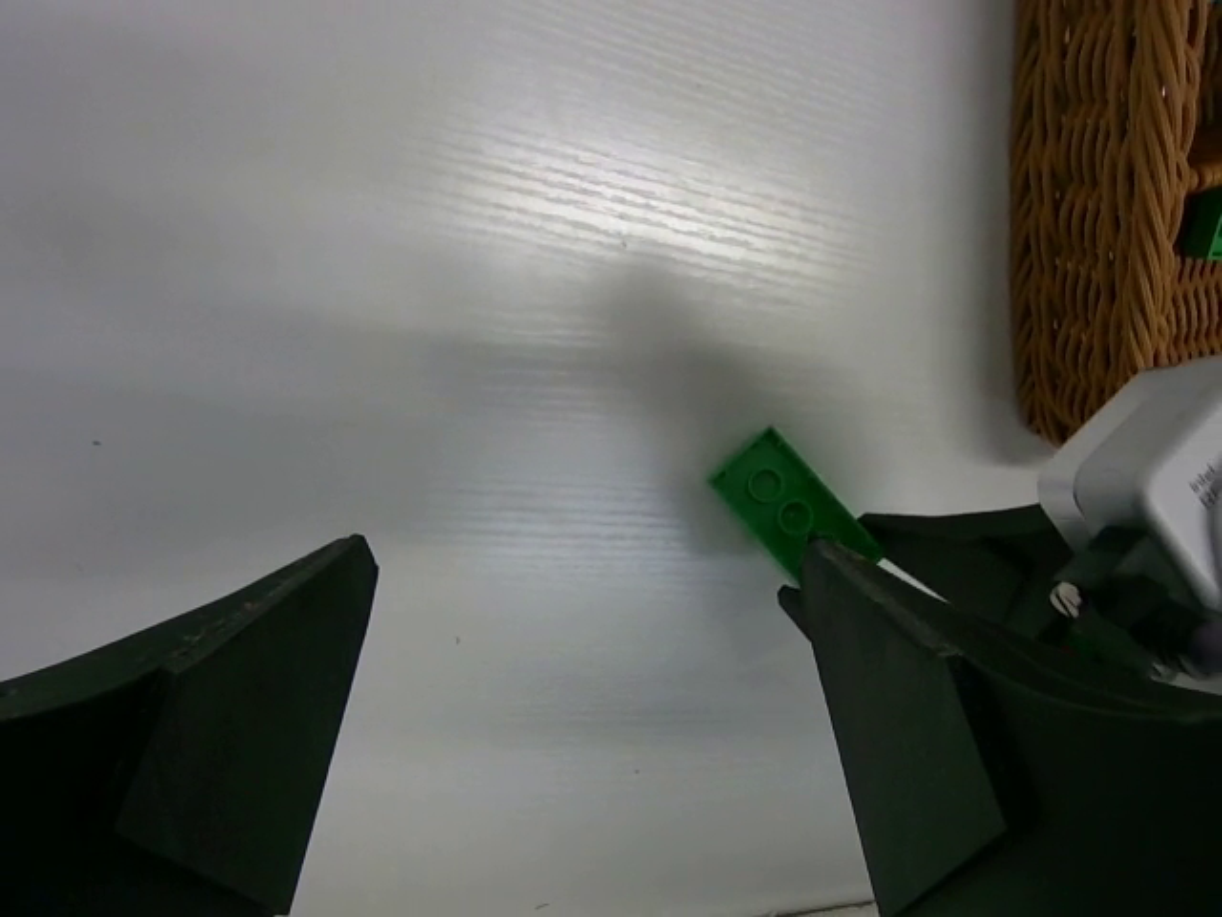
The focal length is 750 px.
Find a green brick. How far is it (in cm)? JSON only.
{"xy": [770, 488], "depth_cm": 27.3}
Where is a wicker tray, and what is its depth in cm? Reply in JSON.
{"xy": [1117, 81], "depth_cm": 22.7}
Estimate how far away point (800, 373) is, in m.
0.280
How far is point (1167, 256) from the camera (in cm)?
23.2
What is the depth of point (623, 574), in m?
0.286
